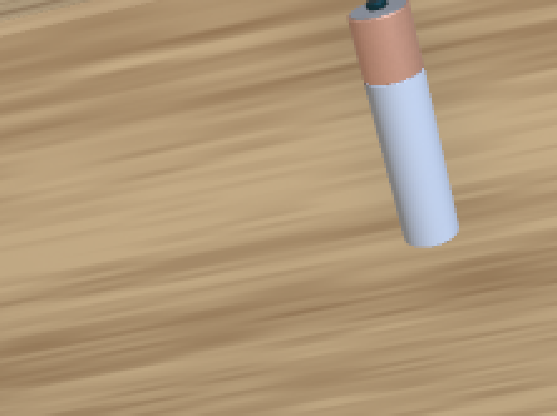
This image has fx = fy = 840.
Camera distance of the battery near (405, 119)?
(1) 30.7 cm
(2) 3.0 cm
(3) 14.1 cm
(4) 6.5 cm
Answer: (3)
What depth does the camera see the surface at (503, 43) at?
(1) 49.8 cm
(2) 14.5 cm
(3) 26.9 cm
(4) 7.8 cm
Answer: (2)
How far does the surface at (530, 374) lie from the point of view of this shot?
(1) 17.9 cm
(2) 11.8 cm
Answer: (1)
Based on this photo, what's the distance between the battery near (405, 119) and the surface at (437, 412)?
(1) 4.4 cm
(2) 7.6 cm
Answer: (2)
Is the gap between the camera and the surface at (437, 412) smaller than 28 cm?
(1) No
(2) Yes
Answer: (2)
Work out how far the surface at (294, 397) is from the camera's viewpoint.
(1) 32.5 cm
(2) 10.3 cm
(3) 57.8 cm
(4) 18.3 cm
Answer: (4)
